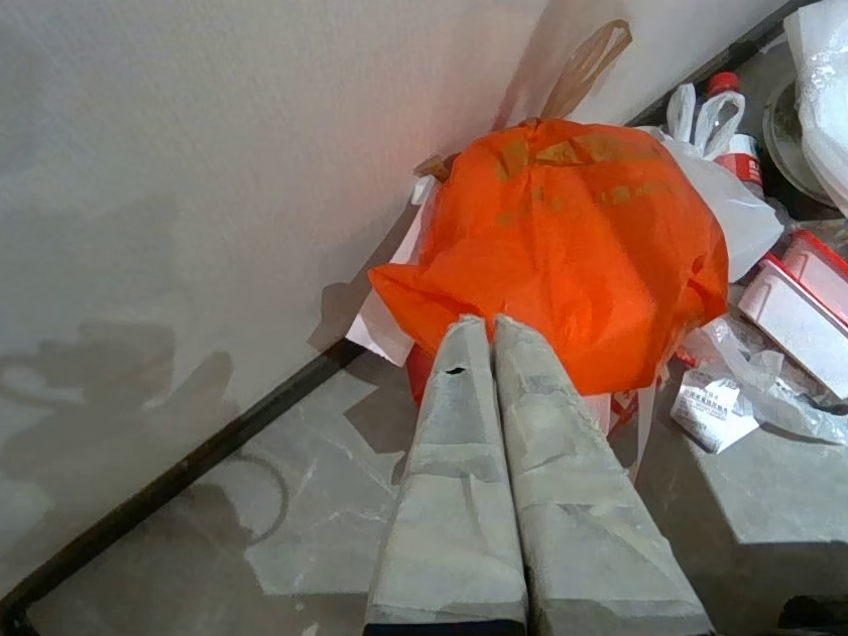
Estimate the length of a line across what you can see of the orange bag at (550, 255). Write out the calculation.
True size ≈ 19.5 cm
Edges: (454, 161), (660, 364)
Size in pixels = sqrt((660 - 454)^2 + (364 - 161)^2) = 289 px
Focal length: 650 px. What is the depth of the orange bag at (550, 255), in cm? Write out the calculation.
Depth = focal length * true size / size in pixels = 650 * 19.5 / 289 = 43.9 cm
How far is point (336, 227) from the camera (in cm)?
47.9
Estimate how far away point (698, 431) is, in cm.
67.6
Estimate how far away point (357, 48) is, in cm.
33.9
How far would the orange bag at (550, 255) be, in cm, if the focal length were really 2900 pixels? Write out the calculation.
Depth = focal length * true size / size in pixels = 2900 * 19.5 / 289 = 195.7 cm
